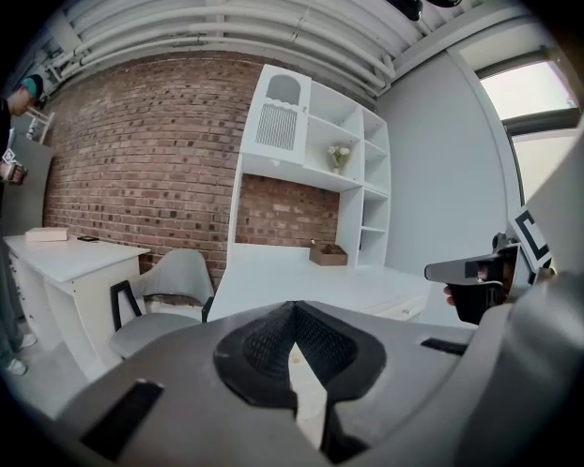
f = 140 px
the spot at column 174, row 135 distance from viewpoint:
66.7 centimeters.
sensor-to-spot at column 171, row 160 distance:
68.6 centimeters.
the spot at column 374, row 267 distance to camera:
85.8 centimeters.
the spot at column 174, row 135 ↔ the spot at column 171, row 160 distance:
19.0 centimeters.
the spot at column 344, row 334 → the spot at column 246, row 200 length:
90.7 centimeters.
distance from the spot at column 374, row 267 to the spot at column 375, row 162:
81.9 centimeters.
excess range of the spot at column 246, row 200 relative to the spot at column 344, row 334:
80.8 centimeters.
